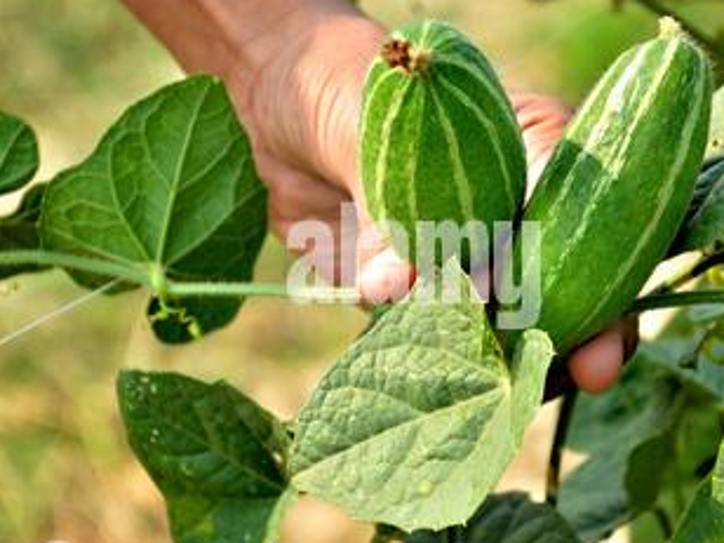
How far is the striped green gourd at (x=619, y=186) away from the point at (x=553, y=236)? Roughly 26 mm.
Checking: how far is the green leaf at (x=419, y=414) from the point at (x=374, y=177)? Roughly 73 mm.
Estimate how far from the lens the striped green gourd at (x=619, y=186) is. Roughly 819 mm.
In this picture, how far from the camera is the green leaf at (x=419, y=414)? Roughly 810 mm.
